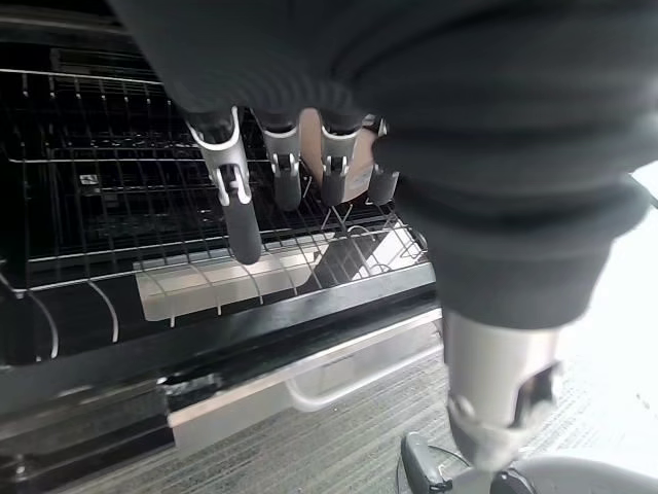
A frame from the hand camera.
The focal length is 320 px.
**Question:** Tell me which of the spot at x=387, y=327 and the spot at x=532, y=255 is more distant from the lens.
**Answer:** spot at x=387, y=327

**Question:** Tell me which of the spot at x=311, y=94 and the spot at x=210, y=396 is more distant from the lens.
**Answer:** spot at x=210, y=396

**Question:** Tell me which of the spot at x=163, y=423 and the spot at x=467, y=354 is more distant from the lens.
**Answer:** spot at x=163, y=423

